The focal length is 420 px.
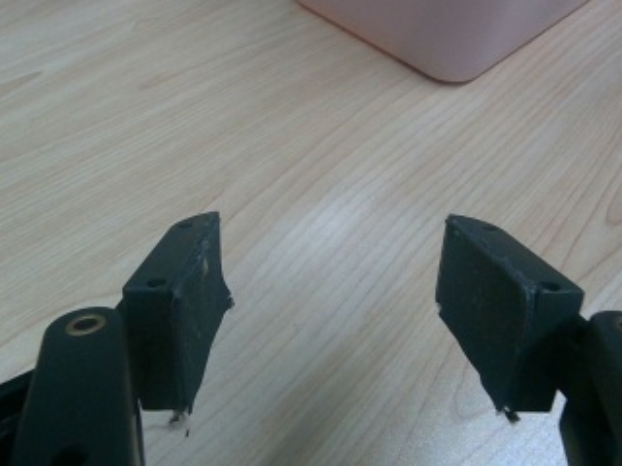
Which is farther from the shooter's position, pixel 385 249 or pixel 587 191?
pixel 587 191

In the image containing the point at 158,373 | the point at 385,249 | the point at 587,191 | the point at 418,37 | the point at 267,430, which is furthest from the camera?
the point at 418,37

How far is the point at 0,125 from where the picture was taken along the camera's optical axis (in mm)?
212

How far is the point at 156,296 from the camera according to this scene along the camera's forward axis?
70 millimetres

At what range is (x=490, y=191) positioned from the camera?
0.644ft

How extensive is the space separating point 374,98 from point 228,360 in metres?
0.16

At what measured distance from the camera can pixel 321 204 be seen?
0.19m

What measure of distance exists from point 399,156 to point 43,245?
165 millimetres

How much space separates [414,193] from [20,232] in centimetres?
17.5

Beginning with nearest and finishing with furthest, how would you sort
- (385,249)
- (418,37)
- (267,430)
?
(267,430), (385,249), (418,37)

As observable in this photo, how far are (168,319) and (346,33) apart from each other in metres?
0.25

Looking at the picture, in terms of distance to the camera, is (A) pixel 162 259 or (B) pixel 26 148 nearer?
(A) pixel 162 259

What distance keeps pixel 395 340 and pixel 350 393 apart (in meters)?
0.03

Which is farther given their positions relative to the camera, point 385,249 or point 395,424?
point 385,249

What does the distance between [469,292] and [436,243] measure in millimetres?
89

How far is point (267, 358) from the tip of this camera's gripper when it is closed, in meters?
0.06

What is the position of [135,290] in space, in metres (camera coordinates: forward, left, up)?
(0.070, 0.030, -0.010)

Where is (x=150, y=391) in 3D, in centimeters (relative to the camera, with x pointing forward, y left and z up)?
(7.5, 2.9, -2.9)

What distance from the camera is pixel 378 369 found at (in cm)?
14.7

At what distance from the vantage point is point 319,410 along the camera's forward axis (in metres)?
0.14

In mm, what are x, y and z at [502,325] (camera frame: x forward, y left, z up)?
(81, -36, -17)

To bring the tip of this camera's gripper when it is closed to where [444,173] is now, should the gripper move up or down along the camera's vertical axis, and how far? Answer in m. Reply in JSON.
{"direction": "up", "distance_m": 0.034}

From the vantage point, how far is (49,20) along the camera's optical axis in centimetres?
27.2

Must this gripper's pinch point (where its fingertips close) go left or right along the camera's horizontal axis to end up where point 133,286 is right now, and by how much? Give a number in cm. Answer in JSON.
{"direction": "left", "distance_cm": 3.6}

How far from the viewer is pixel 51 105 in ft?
0.73

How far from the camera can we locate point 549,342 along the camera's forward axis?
0.07 m

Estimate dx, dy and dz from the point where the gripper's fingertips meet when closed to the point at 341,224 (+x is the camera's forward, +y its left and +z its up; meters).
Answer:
(0.070, -0.007, 0.010)
